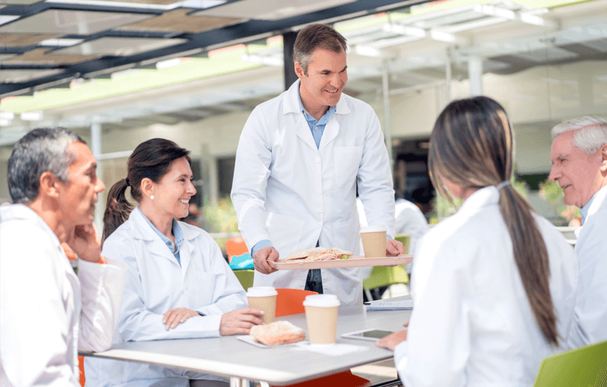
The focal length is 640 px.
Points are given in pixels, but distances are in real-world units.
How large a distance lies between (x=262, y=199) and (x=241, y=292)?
2.20ft

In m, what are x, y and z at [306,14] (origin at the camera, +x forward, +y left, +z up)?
(5.18, -0.03, 1.46)

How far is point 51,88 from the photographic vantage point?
8.43 metres

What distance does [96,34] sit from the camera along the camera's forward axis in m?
5.89

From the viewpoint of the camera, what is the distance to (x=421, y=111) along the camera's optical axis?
29.7ft

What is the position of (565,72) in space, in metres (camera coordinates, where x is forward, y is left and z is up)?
(7.68, -3.16, 1.46)

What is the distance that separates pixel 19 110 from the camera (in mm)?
12250

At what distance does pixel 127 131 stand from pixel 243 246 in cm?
757

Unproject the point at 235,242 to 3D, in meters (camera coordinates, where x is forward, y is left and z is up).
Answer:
(5.66, 0.60, -0.43)

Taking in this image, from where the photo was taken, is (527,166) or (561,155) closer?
(561,155)

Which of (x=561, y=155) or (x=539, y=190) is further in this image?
(x=539, y=190)

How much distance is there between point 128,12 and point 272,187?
2721 millimetres

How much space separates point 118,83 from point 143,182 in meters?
10.5

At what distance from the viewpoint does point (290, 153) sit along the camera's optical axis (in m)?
2.99

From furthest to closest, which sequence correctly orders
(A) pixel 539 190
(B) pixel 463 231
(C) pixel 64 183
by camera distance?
(A) pixel 539 190
(C) pixel 64 183
(B) pixel 463 231

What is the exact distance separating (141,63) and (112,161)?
19.3ft

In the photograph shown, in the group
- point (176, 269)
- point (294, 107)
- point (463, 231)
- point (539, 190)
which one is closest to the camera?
point (463, 231)

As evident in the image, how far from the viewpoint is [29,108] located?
12.6 meters

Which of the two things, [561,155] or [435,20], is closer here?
[561,155]

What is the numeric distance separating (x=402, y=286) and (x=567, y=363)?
839 cm

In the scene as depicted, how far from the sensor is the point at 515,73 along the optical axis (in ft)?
26.6

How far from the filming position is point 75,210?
1.65m

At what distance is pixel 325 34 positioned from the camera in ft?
9.21
